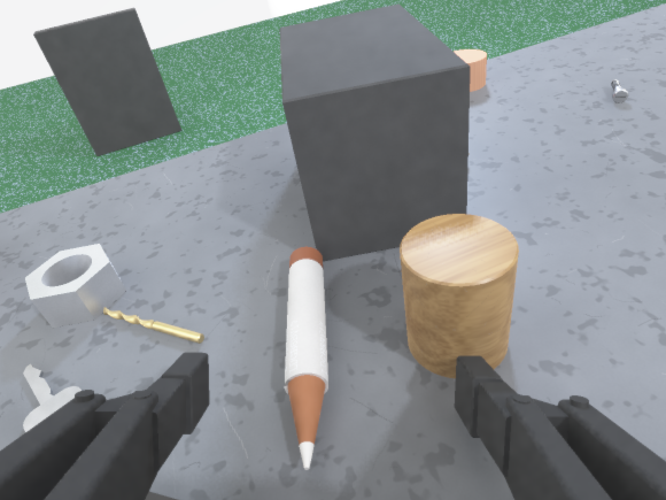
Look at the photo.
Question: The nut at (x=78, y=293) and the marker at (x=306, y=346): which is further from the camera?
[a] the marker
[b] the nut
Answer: [b]

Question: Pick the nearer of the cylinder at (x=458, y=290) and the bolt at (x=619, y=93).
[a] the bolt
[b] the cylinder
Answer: [b]

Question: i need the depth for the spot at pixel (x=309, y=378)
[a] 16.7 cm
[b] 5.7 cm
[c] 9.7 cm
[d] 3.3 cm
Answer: [a]

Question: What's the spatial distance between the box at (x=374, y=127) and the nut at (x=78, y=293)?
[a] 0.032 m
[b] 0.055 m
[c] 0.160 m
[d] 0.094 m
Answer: [c]

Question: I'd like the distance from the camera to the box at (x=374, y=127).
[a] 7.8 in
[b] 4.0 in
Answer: [a]

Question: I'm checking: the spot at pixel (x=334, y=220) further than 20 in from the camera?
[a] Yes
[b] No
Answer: [b]

